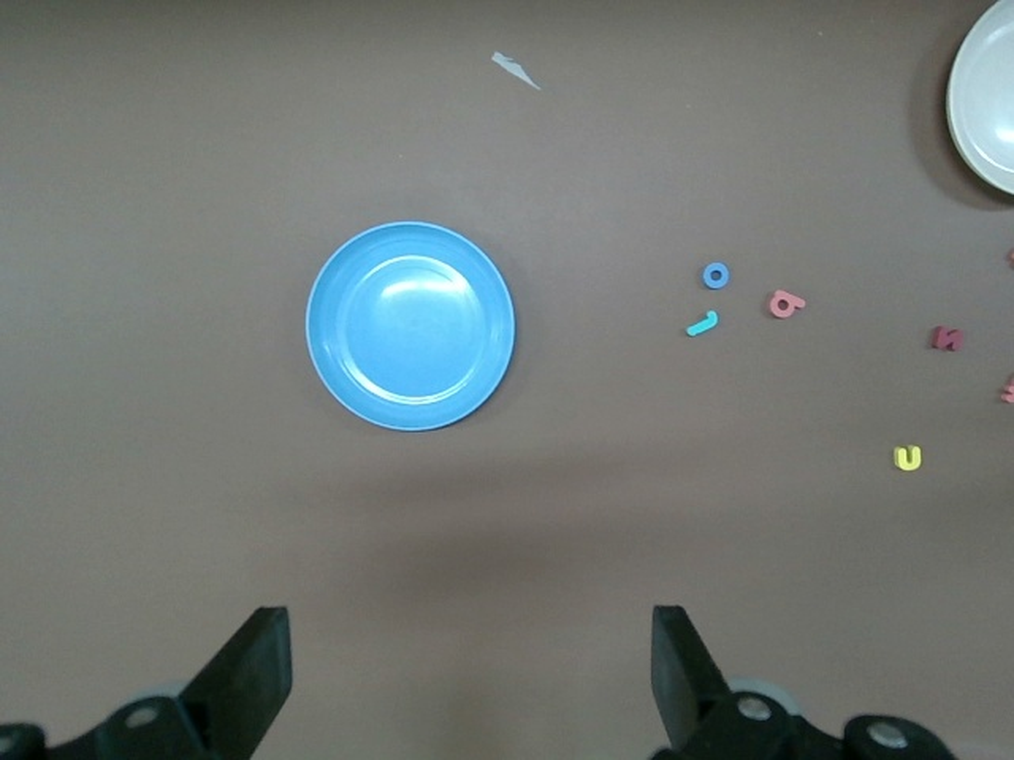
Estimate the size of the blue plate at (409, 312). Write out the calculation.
Actual span ≈ 19.7 cm
Edge pixels: (306, 326), (514, 326)
Span in pixels = 514 - 306 = 208 px
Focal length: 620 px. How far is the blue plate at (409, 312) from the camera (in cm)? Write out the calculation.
Depth = focal length · actual span / span in pixels = 620 · 19.7 / 208 = 58.7 cm
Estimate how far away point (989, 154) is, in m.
0.589
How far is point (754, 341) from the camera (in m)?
0.617
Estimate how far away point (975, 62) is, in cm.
57.5
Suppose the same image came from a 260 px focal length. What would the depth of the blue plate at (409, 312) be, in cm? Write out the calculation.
Depth = focal length · actual span / span in pixels = 260 · 19.7 / 208 = 24.6 cm
